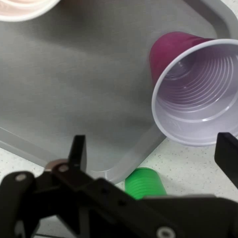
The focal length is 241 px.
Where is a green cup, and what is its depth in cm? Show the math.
Position in the image: (144, 183)
Edges: (124, 185), (160, 180)
Span in the image = √((160 - 124)² + (185 - 180)²) = 36 px
Real span ≈ 5.7 cm
Distance from the camera = focal length · real span / span in the image = 241 · 5.7 / 36 = 38.2 cm
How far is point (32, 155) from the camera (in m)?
0.354
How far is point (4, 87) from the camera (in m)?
0.309
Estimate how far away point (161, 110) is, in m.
0.226
